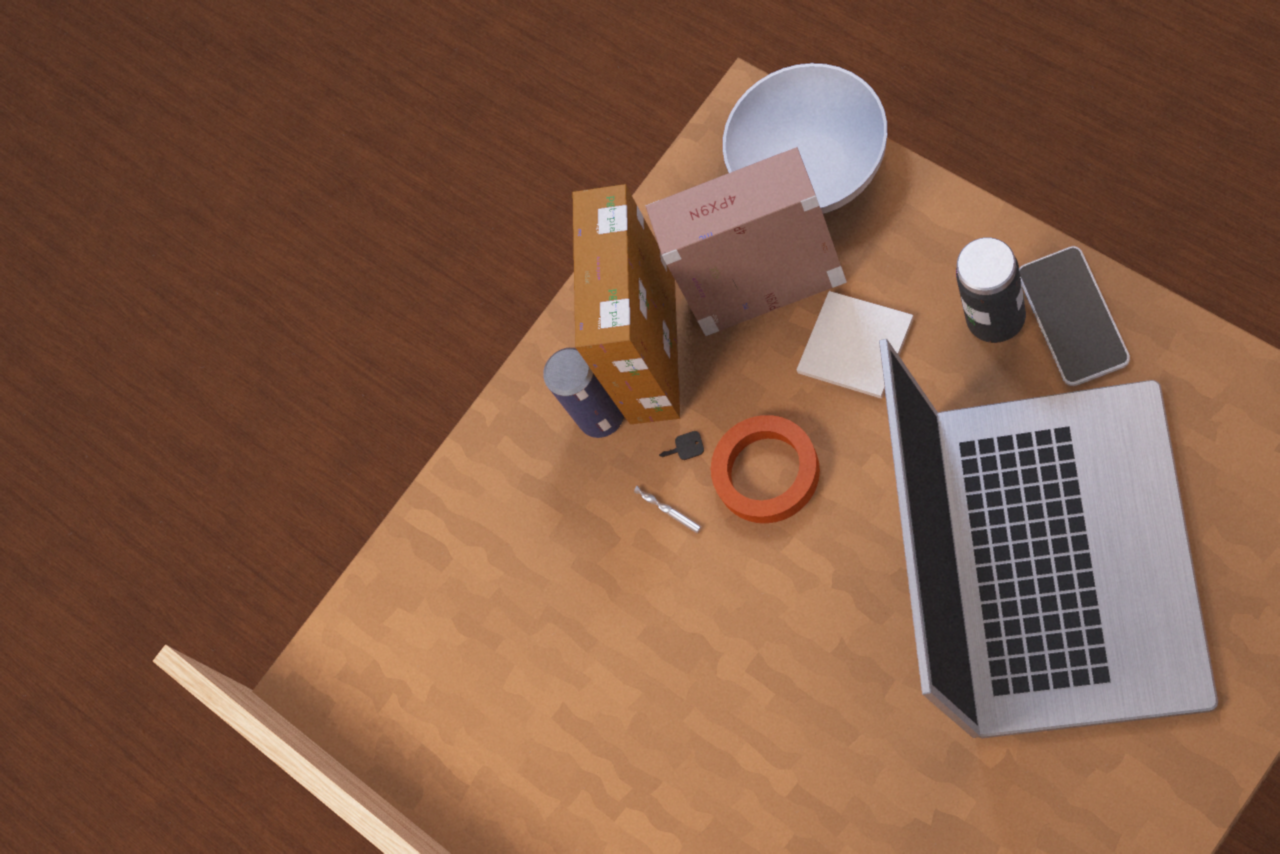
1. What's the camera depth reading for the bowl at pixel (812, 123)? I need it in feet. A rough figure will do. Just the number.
7
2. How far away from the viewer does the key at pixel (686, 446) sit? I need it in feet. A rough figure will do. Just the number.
7
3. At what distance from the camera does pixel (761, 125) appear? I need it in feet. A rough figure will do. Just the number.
7
